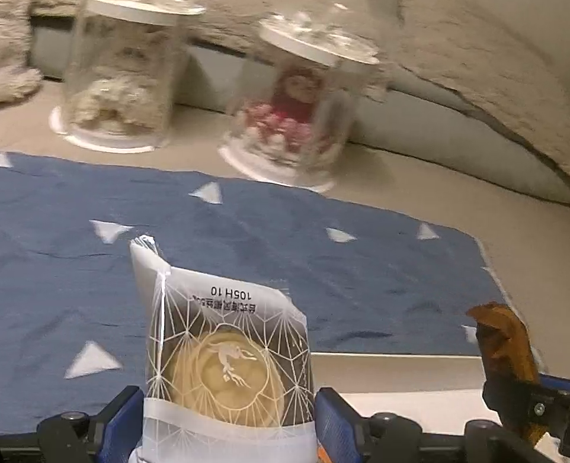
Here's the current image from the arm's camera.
Q1. Is the spot at (185, 157) more remote from the camera than the brown snack bar seen at (503, 346)? Answer yes or no.
A1. yes

Q2. I need to know: is the white pastry packet seen at (225, 370) over 6 centimetres from the camera? Answer yes or no.
A2. yes

Q3. Depth of the spot at (272, 440) from the viewer?
A3. about 12.9 centimetres

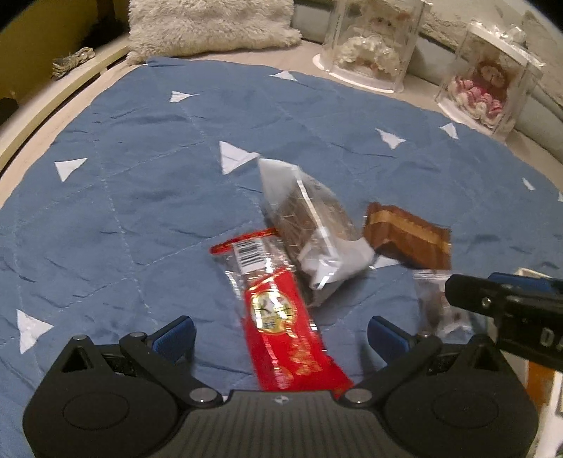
Q4. Is the red packet seen at (282, 317) more remote from the camera than the spot at (135, 356)? Answer yes or no.
A4. yes

Q5. I need to know: is the brown packet seen at (408, 236) over 30 centimetres from the camera? Answer yes or no.
A5. no

Q6. Depth of the blue quilted cloth seen at (141, 194) from the viewer?
A6. about 19.2 centimetres

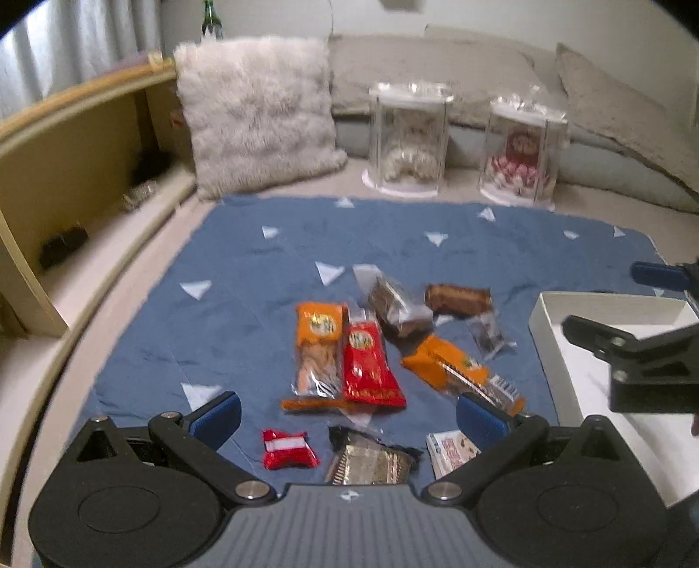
Q7. Is the spot at (336, 226) more remote from the camera than the brown cake bar seen at (458, 300)? Answer yes or no.
A7. yes

Q8. I need to know: is the red sachet seen at (369, 371) over 20 centimetres from the camera? Answer yes or no.
A8. yes

Q9. Depth of the small red-and-white candy seen at (287, 449) from the viewer?
A9. about 25.0 centimetres

